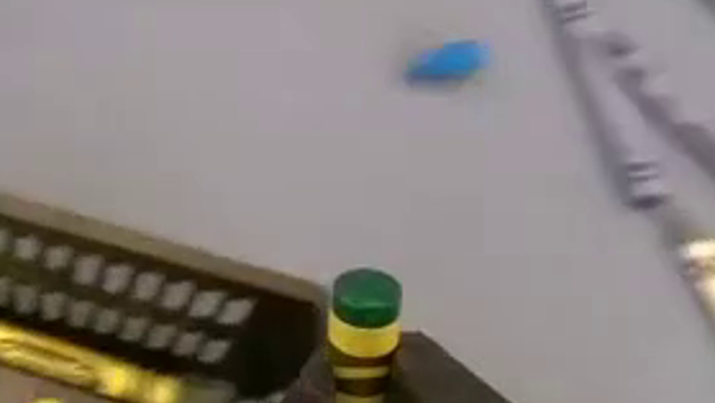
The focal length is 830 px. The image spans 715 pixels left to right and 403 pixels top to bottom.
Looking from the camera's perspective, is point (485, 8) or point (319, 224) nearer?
point (319, 224)

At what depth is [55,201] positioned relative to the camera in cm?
22.1

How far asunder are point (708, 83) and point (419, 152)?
118 millimetres

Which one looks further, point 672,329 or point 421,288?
point 672,329

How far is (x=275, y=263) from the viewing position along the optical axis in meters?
0.235

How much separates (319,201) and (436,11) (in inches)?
3.31

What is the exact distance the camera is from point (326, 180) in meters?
0.250

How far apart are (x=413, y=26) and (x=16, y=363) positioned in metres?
0.165

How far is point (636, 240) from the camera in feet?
0.912

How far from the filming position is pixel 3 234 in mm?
174

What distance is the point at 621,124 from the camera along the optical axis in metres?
0.286

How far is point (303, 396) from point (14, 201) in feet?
0.347

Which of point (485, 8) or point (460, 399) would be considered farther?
point (485, 8)

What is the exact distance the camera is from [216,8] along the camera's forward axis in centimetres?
26.0

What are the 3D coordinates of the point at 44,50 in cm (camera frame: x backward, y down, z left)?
(-23.6, -4.5, 9.2)

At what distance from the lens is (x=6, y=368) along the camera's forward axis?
0.651ft

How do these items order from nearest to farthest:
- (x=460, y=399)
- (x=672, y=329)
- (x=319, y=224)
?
1. (x=460, y=399)
2. (x=319, y=224)
3. (x=672, y=329)

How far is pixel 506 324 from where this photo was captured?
0.252 m

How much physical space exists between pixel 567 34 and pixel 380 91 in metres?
0.076

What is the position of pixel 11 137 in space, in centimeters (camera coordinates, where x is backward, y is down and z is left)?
(-22.3, -1.8, 9.7)

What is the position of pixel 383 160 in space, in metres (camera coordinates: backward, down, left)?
(-0.259, -0.012, -0.007)

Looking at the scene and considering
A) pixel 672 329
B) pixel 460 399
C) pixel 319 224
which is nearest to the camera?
pixel 460 399

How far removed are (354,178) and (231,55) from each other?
0.054 metres
